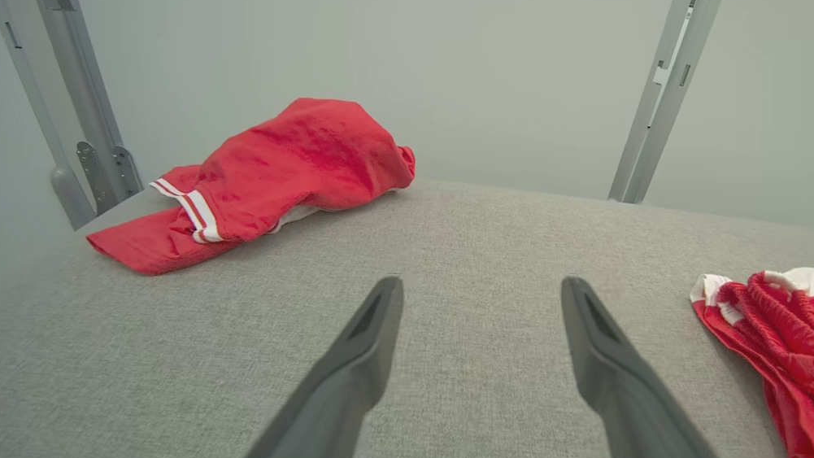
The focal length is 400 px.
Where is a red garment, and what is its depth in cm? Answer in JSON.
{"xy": [315, 161], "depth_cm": 34.6}
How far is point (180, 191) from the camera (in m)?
0.358
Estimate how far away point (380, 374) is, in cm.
8.5
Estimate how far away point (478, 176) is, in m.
0.772
